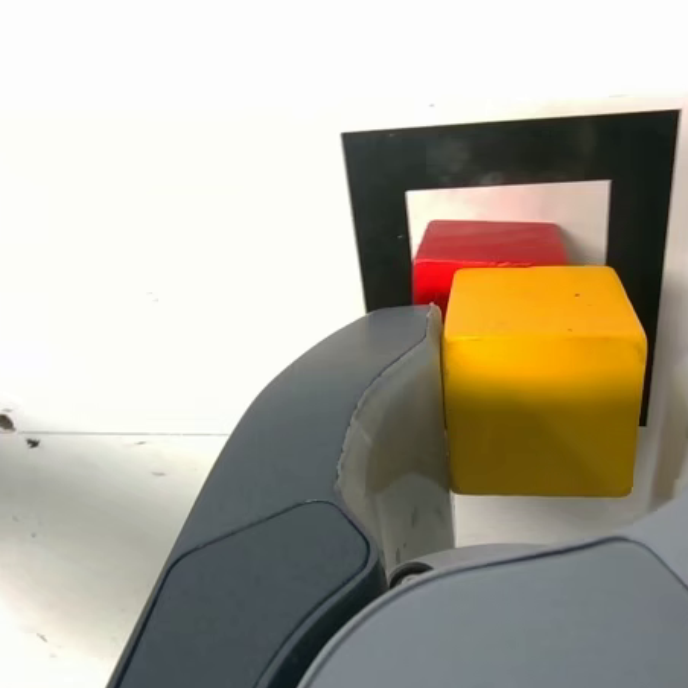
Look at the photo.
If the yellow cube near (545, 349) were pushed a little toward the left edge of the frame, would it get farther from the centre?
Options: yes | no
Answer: no
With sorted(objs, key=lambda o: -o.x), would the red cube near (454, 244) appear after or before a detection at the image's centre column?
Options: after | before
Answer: before
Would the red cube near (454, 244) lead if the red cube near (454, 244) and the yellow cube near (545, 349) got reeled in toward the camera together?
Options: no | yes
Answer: no
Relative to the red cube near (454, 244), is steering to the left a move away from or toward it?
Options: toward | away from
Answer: away from
